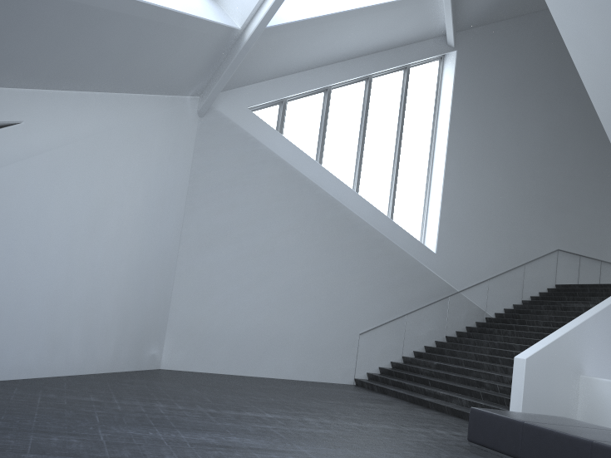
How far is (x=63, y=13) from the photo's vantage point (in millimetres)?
9705

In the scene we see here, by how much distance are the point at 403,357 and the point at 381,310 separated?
4.71ft

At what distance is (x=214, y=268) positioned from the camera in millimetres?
16461

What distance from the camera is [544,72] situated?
23.2 meters

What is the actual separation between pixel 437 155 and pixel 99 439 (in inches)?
611

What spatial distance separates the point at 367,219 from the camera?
1898 centimetres

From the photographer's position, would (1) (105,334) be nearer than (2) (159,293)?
Yes

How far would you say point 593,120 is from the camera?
24.5 metres

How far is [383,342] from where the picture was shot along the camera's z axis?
19157 mm

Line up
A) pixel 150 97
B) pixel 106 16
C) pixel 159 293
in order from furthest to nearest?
1. pixel 159 293
2. pixel 150 97
3. pixel 106 16

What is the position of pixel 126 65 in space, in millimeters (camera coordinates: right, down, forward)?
(-3015, -2763, 12348)

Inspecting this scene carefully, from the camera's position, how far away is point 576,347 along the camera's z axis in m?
13.4

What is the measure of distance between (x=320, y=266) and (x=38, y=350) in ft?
27.1

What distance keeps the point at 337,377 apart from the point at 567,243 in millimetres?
9741

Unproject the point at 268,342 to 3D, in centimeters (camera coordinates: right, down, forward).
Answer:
(-87, 265, 1718)

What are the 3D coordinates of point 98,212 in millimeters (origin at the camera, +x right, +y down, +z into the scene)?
(-3535, -284, 12531)

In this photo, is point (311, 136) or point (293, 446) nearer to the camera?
point (293, 446)

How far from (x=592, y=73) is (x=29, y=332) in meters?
10.7

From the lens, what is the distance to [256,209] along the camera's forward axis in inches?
674

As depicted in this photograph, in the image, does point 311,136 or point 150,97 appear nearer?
point 150,97

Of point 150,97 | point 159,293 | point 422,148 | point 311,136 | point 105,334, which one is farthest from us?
point 422,148

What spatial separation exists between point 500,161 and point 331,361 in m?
8.22

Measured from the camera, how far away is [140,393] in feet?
36.2
